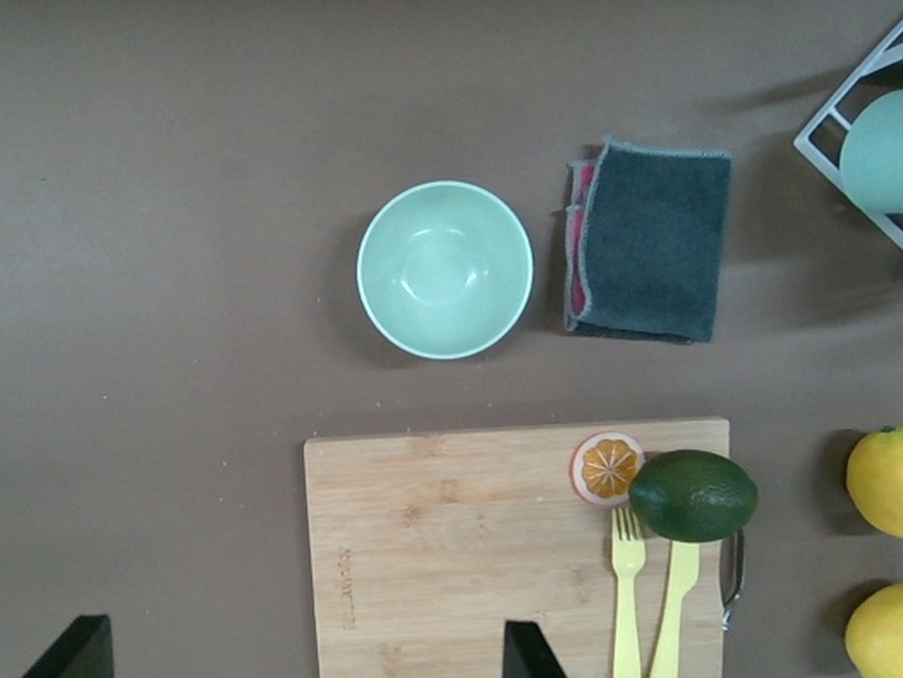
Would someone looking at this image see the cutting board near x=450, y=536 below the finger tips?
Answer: No.
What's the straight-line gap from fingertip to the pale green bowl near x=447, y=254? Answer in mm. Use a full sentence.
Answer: From the fingertips, the distance to the pale green bowl comes to 372 millimeters.
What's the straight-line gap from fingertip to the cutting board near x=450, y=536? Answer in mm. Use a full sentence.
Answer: From the fingertips, the distance to the cutting board comes to 368 millimeters.
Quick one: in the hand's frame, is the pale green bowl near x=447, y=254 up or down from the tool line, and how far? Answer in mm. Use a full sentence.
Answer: In the gripper's own frame, the vertical correction needed to align with the pale green bowl near x=447, y=254 is 124 millimeters up.
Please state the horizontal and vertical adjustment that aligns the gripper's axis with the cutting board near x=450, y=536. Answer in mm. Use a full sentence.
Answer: To center the cutting board near x=450, y=536 on the tool axis, the gripper moves 86 millimeters right and 92 millimeters down.
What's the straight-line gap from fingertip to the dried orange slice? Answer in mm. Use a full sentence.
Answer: From the fingertips, the distance to the dried orange slice comes to 397 millimeters.
